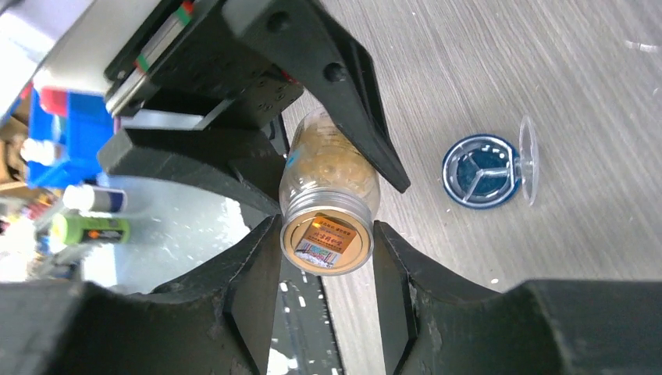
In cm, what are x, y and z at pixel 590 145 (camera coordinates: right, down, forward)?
(23.0, -3.8, 29.8)

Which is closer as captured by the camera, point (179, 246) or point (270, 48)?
point (270, 48)

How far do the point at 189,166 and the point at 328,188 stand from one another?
0.062 m

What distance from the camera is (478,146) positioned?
336 mm

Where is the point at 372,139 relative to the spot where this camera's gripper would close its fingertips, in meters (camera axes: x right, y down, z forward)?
(0.021, -0.040, 0.007)

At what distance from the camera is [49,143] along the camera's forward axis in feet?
2.249

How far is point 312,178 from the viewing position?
5.87 inches

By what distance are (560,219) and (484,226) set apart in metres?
0.064

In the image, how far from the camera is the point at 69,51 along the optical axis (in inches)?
4.19

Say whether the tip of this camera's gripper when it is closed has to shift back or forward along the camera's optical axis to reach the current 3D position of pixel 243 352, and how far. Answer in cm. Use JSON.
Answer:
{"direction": "back", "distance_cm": 6.1}

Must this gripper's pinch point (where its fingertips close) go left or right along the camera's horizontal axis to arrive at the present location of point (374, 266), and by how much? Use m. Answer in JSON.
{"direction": "right", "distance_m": 0.020}

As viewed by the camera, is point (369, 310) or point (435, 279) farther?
point (369, 310)

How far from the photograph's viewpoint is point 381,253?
114 mm

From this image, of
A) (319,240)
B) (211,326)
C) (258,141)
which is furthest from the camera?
(258,141)

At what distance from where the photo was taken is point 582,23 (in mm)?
314

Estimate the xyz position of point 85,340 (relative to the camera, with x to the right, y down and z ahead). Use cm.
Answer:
(-2.8, 1.7, 3.8)

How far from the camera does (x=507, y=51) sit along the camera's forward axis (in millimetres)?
344

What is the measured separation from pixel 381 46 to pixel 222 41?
1.119ft

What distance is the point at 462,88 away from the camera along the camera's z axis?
0.363 m

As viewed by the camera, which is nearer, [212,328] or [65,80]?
[212,328]

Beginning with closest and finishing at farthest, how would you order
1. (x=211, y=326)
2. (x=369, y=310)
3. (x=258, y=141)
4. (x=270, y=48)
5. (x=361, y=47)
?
1. (x=211, y=326)
2. (x=270, y=48)
3. (x=361, y=47)
4. (x=258, y=141)
5. (x=369, y=310)

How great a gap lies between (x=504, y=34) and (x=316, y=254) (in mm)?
333

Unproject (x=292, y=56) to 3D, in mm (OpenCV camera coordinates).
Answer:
(-14, -47, 119)

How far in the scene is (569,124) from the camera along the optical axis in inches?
12.12

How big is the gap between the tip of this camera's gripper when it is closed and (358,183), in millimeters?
24

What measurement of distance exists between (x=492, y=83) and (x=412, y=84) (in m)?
0.086

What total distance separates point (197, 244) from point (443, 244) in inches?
15.29
